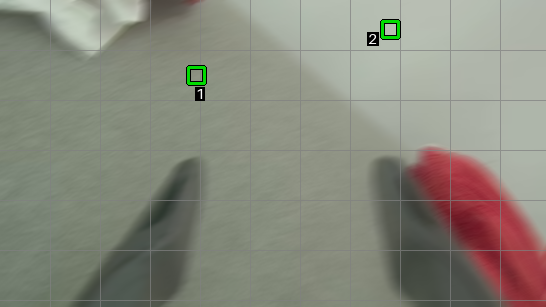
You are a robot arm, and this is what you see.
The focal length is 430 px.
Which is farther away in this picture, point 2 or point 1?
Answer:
point 2
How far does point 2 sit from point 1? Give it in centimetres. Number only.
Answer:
35.7
